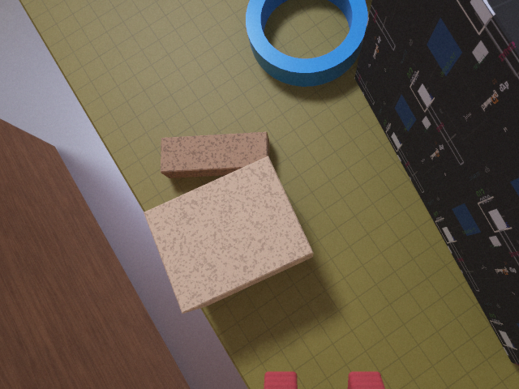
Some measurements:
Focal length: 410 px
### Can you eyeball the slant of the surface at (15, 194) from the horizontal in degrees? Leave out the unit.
90

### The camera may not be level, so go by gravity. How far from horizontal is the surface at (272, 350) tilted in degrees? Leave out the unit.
0

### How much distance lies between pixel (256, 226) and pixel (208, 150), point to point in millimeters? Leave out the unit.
89

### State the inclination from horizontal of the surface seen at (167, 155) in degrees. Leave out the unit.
0

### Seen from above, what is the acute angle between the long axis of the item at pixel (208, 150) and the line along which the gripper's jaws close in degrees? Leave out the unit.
2

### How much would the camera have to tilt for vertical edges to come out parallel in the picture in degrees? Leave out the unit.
77

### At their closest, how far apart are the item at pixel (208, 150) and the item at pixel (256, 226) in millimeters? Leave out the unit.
5

